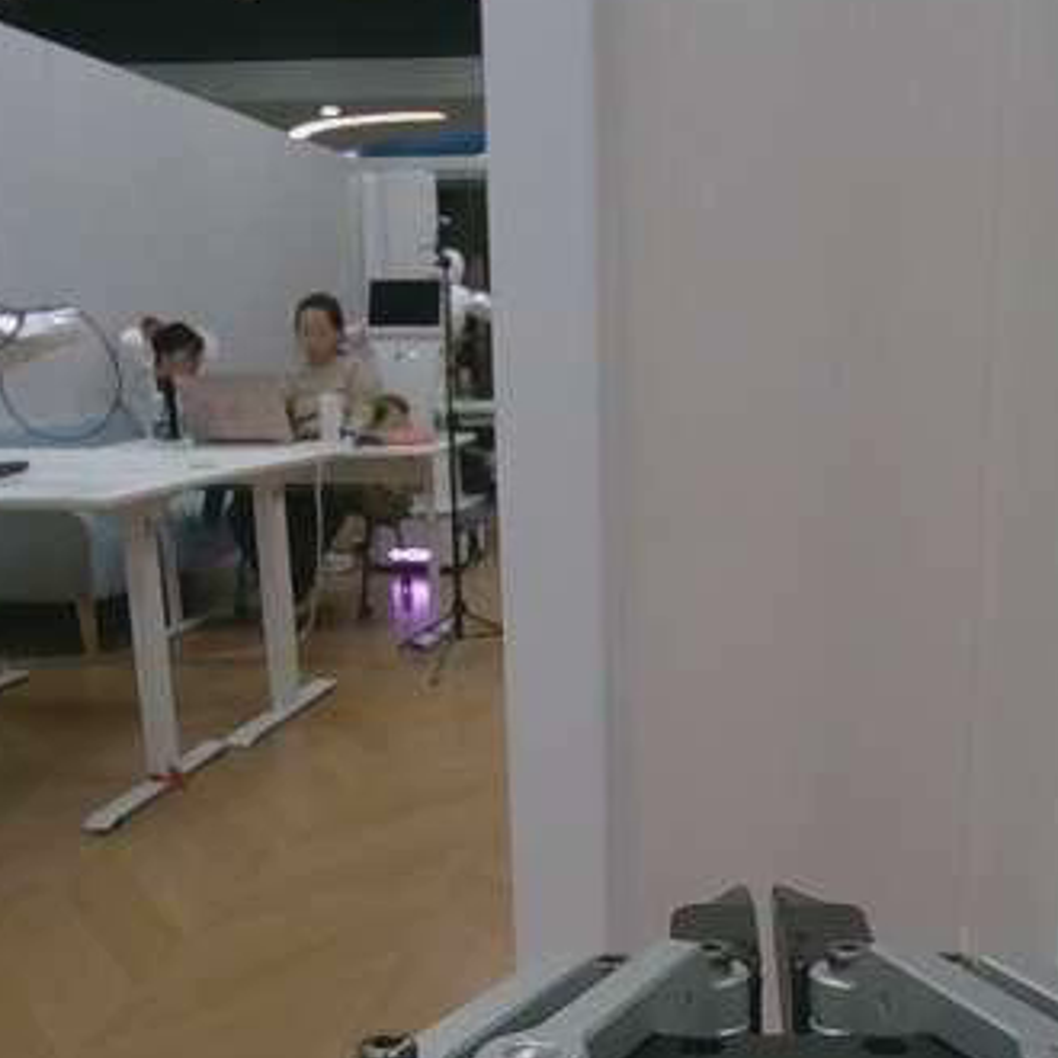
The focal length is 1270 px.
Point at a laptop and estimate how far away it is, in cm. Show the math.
Location: (222, 408)
Endpoints: (181, 408), (286, 408)
Apparent size = 286 − 181 = 105 px
Real size ≈ 33.8 cm
Distance from the camera = focal length × real size ÷ apparent size = 1270 × 33.8 ÷ 105 = 408.8 cm
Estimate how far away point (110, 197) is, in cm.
474.0
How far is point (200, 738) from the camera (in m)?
3.255
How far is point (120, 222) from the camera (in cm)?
479.7
